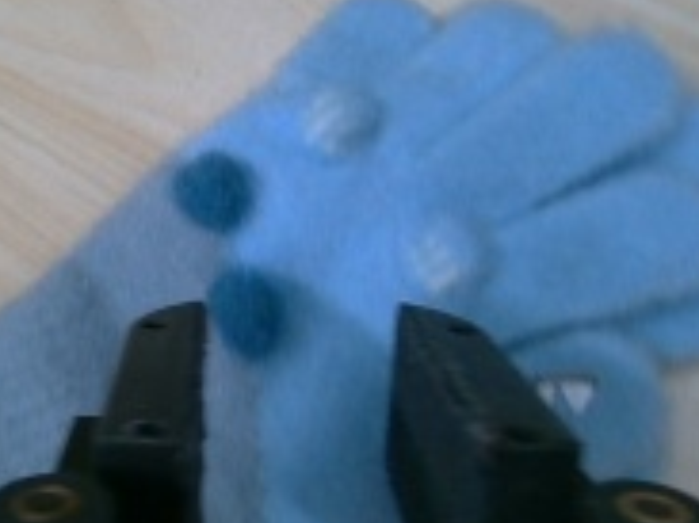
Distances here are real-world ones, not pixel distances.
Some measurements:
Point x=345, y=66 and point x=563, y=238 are 4.6 cm apart.
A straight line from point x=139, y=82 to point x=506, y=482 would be 12.8 cm long.
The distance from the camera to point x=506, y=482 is 7.3 cm.
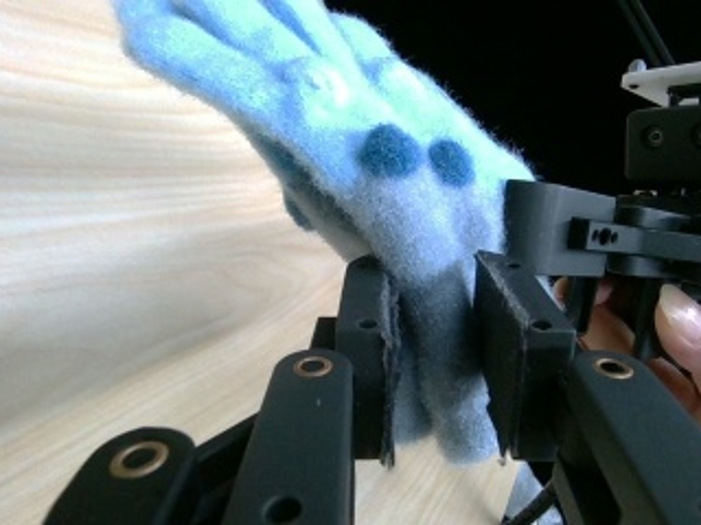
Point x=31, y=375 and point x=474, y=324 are 16.1 cm apart.
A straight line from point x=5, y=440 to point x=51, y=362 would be 2.9 cm long.
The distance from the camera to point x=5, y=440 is 16.3 cm.
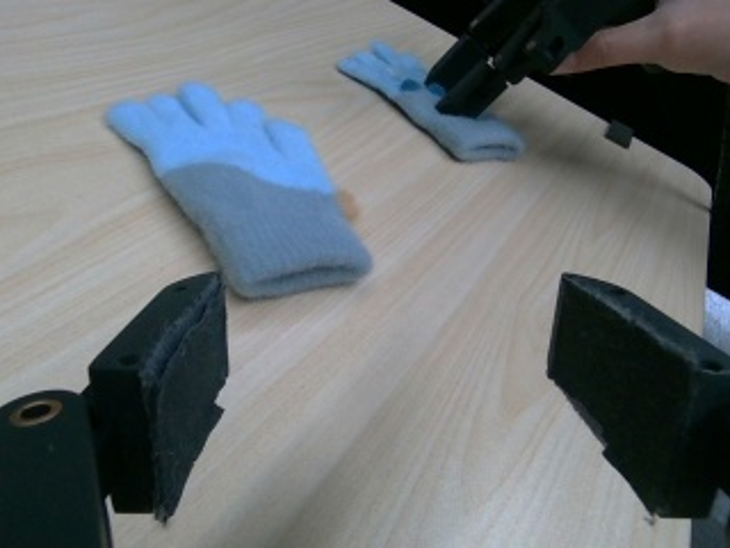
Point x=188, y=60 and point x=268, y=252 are 17.2 cm apart.
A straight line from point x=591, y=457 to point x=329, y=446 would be 9.6 cm long.
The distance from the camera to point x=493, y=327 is 20.7 cm.
